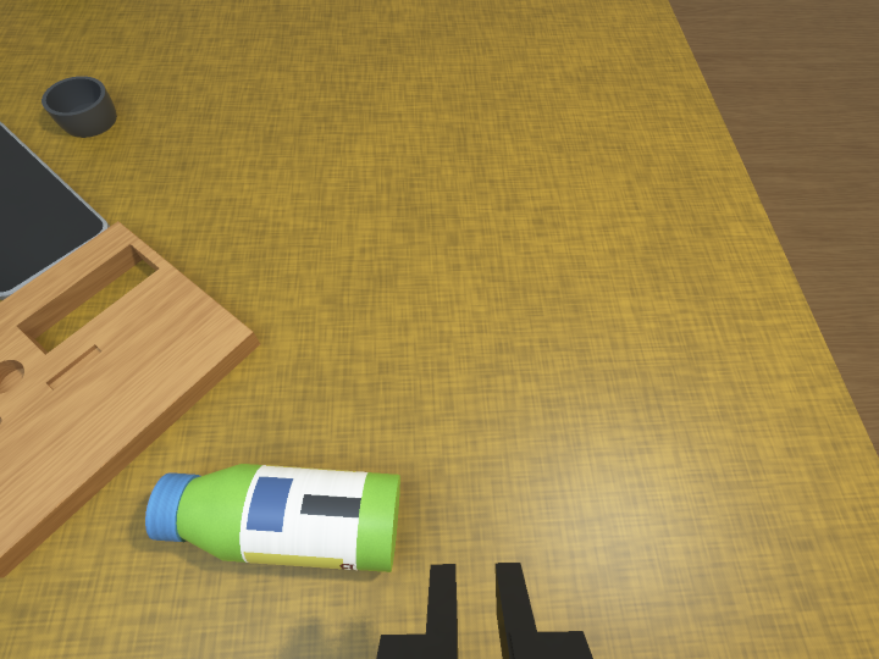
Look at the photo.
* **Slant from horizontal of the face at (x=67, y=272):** 0 deg
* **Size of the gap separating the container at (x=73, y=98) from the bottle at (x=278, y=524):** 0.278 m
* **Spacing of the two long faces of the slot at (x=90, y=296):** 0.028 m
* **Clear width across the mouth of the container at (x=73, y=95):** 0.037 m
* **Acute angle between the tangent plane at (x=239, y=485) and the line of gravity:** 67 deg
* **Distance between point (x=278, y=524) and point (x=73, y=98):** 0.370 m
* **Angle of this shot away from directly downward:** 28 deg
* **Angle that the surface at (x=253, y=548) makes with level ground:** 52 deg
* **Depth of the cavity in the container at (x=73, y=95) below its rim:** 0.019 m
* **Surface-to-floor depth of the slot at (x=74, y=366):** 0.003 m
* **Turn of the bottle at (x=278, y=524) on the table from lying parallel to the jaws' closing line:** 4 deg
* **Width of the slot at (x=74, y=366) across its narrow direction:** 0.007 m
